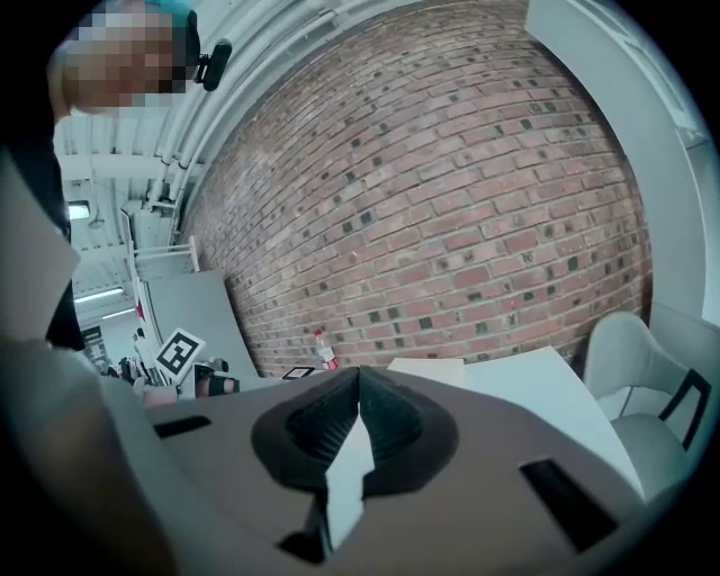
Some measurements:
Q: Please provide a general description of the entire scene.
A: The photo is a wide, rounded view of an indoor space with a red brick wall and white pipes along the ceiling. A dark-tipped gripper occupies the foreground, with a white table and a pale chair beyond it. A person whose face is pixelated is visible at the upper left, and a black-and-white square marker stands at the lower left.
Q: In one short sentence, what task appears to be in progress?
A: A gripper is being held near a white table, but no specific task is evident.
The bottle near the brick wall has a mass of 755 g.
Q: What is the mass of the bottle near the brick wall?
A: 755 g
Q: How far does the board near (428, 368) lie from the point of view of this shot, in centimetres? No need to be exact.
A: 56cm
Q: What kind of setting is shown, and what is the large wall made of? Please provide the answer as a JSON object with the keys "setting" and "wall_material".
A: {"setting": "indoor room", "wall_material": "brick"}
